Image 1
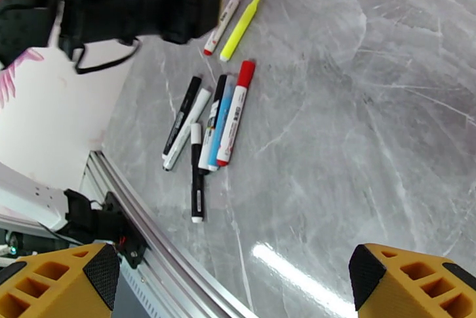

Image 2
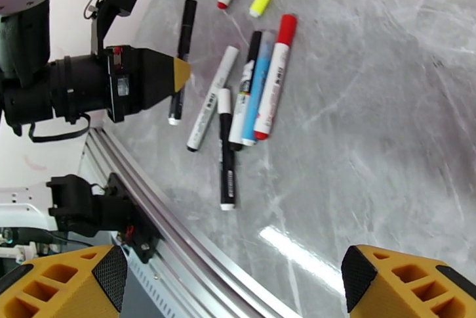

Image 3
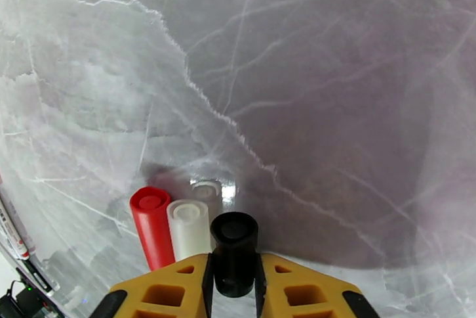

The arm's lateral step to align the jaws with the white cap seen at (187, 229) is 18 mm to the left.
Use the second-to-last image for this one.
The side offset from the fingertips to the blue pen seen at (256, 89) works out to 25 mm to the right.
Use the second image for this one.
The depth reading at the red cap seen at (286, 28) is 294 mm.
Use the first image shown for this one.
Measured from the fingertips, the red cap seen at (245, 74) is 305 mm away.
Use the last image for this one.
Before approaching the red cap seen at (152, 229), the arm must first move 33 mm to the left and 5 mm up.
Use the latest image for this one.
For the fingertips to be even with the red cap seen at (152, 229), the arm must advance 11 mm.
